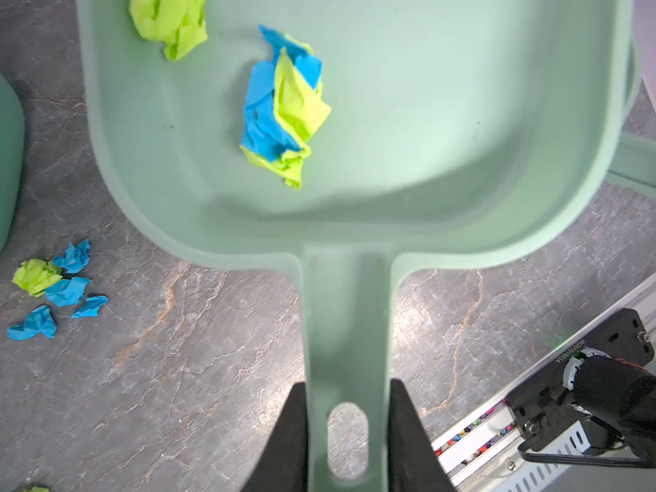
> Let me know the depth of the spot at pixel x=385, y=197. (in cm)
10
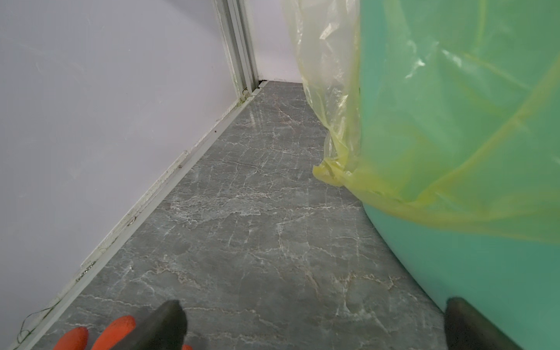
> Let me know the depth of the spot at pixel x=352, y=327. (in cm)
18
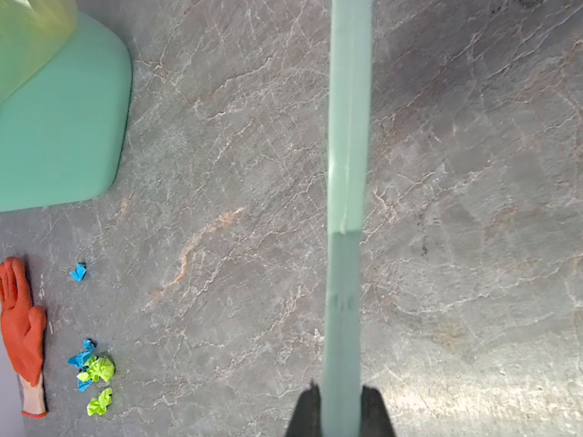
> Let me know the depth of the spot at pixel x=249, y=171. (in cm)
34
